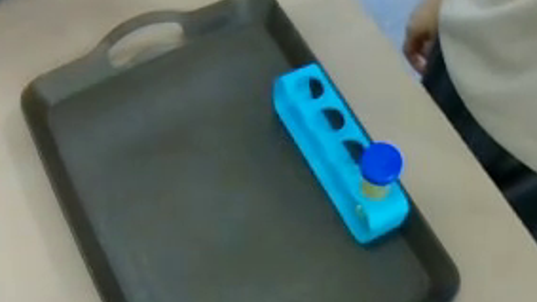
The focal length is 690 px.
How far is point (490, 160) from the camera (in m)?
0.758
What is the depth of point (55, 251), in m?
0.600
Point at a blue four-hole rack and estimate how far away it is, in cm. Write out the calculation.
Pixel: (333, 147)
Edge pixels: (298, 69), (397, 228)
Size in pixels = √((397 − 298)² + (228 − 69)²) = 187 px
Physical size ≈ 17.5 cm
Distance from the camera = focal length × physical size ÷ size in pixels = 690 × 17.5 ÷ 187 = 64.6 cm
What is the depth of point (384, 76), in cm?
71.5
